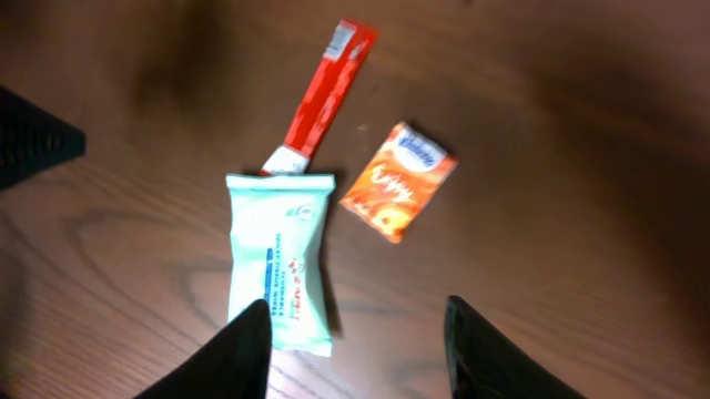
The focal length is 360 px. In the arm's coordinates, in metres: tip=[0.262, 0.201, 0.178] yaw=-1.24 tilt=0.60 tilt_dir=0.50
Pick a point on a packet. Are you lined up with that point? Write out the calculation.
Packet: pixel (411, 166)
Going straight down, the gripper lands at: (380, 281)
Offset right in the picture ~ 0.024 m
Offset up in the picture ~ 0.082 m
Picture right, in the arm's axes = (cos(yaw), sin(yaw)) = (cos(-1.24), sin(-1.24)) = (0.325, -0.946)
Picture up, in the arm's axes = (-sin(yaw), cos(yaw)) = (0.946, 0.325)
Move = offset right * picture right + offset up * picture up = 0.024 * (0.325, -0.946) + 0.082 * (0.946, 0.325) = (0.085, 0.004) m
Goal = tip + move = (0.262, 0.201) + (0.085, 0.004) = (0.347, 0.205) m
Distance to move = sqrt(0.085**2 + 0.004**2) = 0.085 m
Lined up (within 0.02 m)? 0.085 >= 0.02, so no
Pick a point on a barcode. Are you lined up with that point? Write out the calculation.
Barcode: pixel (344, 33)
Going straight down, the gripper lands at: (380, 281)
Offset right in the picture ~ -0.027 m
Offset up in the picture ~ 0.201 m
Picture right, in the arm's axes = (cos(yaw), sin(yaw)) = (cos(-1.24), sin(-1.24)) = (0.325, -0.946)
Picture up, in the arm's axes = (-sin(yaw), cos(yaw)) = (0.946, 0.325)
Move = offset right * picture right + offset up * picture up = -0.027 * (0.325, -0.946) + 0.201 * (0.946, 0.325) = (0.181, 0.091) m
Goal = tip + move = (0.262, 0.201) + (0.181, 0.091) = (0.443, 0.292) m
Distance to move = sqrt(0.181**2 + 0.091**2) = 0.203 m
Lined up (within 0.02 m)? 0.203 >= 0.02, so no
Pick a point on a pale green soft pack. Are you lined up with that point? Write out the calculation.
Pale green soft pack: pixel (280, 203)
Going straight down, the gripper lands at: (380, 281)
Offset right in the picture ~ -0.071 m
Offset up in the picture ~ 0.057 m
Picture right, in the arm's axes = (cos(yaw), sin(yaw)) = (cos(-1.24), sin(-1.24)) = (0.325, -0.946)
Picture up, in the arm's axes = (-sin(yaw), cos(yaw)) = (0.946, 0.325)
Move = offset right * picture right + offset up * picture up = -0.071 * (0.325, -0.946) + 0.057 * (0.946, 0.325) = (0.031, 0.086) m
Goal = tip + move = (0.262, 0.201) + (0.031, 0.086) = (0.293, 0.287) m
Distance to move = sqrt(0.031**2 + 0.086**2) = 0.091 m
Lined up (within 0.02 m)? 0.091 >= 0.02, so no
